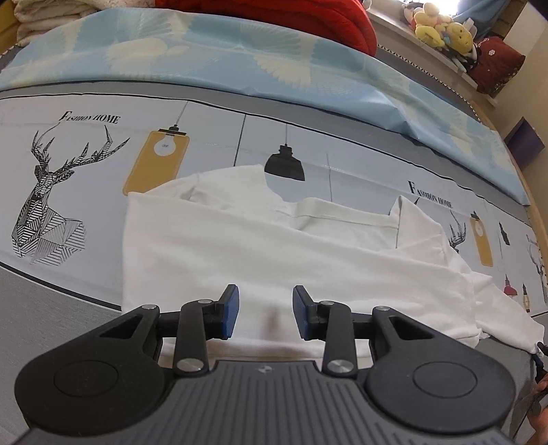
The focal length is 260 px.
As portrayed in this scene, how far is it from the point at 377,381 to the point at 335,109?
490mm

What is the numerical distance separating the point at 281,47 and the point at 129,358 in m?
0.611

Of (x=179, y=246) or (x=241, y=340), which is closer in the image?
(x=241, y=340)

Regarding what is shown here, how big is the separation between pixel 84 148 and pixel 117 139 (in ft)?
0.174

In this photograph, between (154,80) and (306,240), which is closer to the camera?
(306,240)

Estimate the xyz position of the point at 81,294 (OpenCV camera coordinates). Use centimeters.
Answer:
(-19.6, 7.2, 19.9)

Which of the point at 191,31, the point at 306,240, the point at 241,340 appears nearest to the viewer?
the point at 241,340

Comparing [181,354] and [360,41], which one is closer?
[181,354]

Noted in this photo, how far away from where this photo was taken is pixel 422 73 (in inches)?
34.89

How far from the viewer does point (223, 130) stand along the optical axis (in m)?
0.356

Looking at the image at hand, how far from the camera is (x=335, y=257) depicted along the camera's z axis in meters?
0.302

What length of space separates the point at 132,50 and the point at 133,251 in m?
0.428

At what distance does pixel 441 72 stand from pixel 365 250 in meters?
1.215

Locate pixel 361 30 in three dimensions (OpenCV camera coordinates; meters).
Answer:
(0.220, -0.475, 0.473)

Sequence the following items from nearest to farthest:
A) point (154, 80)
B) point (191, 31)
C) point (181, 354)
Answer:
point (181, 354) → point (154, 80) → point (191, 31)

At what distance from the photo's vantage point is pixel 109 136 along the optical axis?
29.8 centimetres

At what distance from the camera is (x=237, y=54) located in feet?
1.428

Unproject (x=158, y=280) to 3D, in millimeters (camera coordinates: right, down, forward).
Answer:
(-115, 57, 232)

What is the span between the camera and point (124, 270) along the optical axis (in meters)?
0.224

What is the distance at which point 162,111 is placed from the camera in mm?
345

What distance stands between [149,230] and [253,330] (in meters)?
0.151

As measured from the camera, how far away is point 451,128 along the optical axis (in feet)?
1.993

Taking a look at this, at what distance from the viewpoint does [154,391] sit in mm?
45
